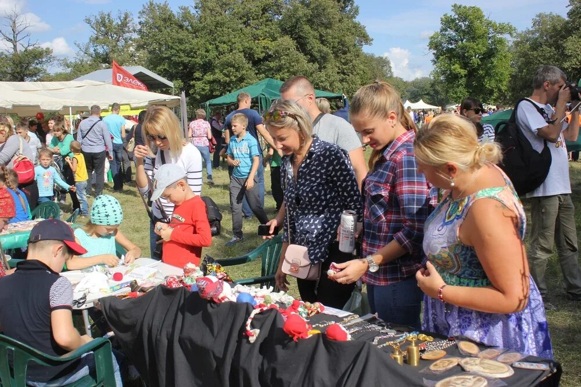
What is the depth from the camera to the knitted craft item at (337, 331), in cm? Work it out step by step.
Edge pixels: (325, 335), (350, 336)
True size parallel to the image plane ≈ 8.4 cm
Size in the image = √((350 - 325)² + (336 - 335)²) = 25 px
Focal length ≈ 460 px
Distance from the camera = focal length × true size / size in the image = 460 × 8.4 / 25 = 154.6 cm
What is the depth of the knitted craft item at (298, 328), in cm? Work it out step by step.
Edge pixels: (283, 328), (310, 328)
True size parallel to the image plane ≈ 9.7 cm
Size in the image = 310 - 283 = 27 px
Distance from the camera = focal length × true size / size in the image = 460 × 9.7 / 27 = 165.3 cm
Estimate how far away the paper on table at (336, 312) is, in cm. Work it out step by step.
Edge pixels: (323, 307), (353, 315)
True size parallel to the image plane ≈ 14.3 cm
Size in the image = √((353 - 323)² + (315 - 307)²) = 31 px
Distance from the camera = focal length × true size / size in the image = 460 × 14.3 / 31 = 212.2 cm
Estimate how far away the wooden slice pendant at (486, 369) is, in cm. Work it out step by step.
Edge pixels: (459, 361), (513, 373)
True size parallel to the image plane ≈ 18.4 cm
Size in the image = √((513 - 459)² + (373 - 361)²) = 55 px
Distance from the camera = focal length × true size / size in the image = 460 × 18.4 / 55 = 153.9 cm
